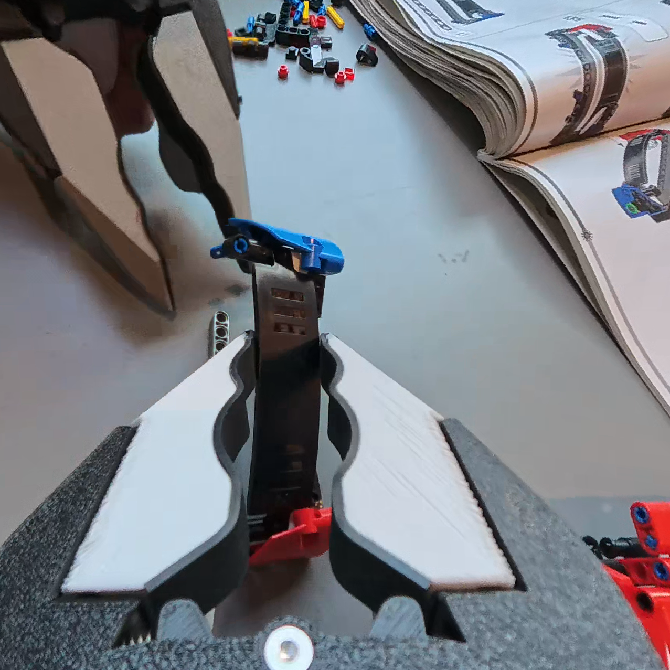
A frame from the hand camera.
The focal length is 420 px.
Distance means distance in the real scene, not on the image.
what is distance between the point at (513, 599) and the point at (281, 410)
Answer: 9.1 centimeters
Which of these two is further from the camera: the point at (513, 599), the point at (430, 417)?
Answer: The point at (430, 417)
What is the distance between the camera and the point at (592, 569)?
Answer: 6.6 centimeters
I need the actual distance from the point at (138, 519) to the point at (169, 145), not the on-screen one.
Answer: 19.5 centimeters
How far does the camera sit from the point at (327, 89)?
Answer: 30.6 centimeters
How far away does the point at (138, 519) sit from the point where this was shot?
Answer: 6.6 centimeters
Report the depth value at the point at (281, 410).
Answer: 13.8 centimeters
